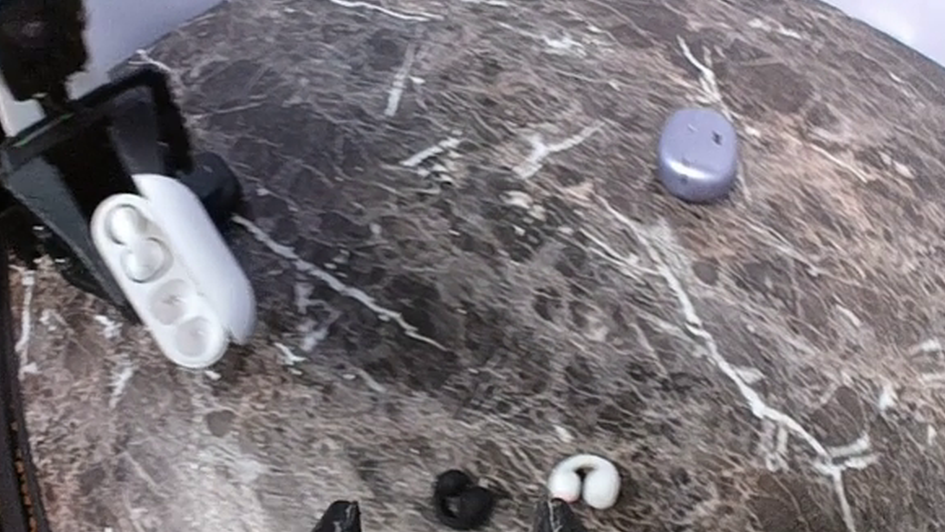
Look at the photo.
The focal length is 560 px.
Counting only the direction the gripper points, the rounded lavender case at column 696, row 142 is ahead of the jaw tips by 8.4 inches.
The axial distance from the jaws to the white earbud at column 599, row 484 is 3.1 inches.
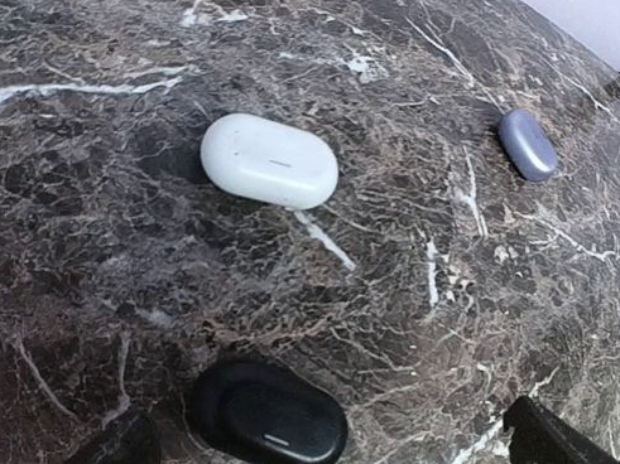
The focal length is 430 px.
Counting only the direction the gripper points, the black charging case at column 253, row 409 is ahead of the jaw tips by 1.6 inches.
